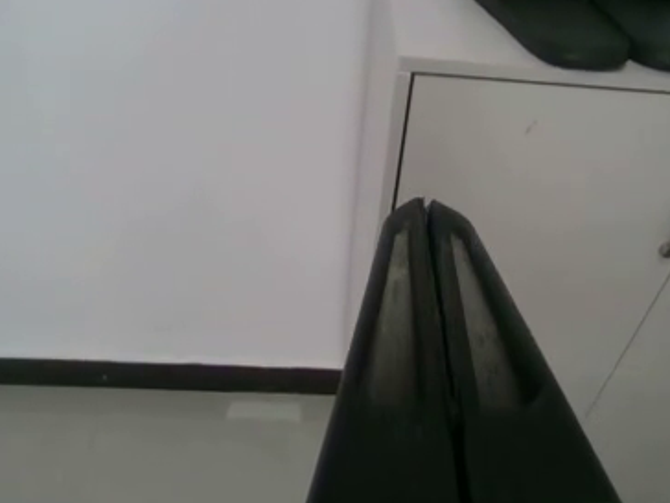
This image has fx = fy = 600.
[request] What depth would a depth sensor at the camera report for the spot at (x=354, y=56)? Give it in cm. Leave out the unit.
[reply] 72.5
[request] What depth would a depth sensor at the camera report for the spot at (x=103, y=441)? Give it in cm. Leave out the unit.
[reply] 108.4
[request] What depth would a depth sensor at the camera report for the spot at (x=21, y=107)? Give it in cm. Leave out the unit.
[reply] 77.5
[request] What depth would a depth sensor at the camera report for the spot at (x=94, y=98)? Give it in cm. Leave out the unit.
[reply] 76.7
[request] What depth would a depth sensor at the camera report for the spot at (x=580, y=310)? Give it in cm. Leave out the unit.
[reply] 58.3
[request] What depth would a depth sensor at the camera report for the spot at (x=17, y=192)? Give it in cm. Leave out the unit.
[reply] 86.0
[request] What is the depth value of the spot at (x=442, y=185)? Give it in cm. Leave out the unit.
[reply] 46.2
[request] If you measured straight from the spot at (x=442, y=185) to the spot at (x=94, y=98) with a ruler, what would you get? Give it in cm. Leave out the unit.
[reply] 51.2
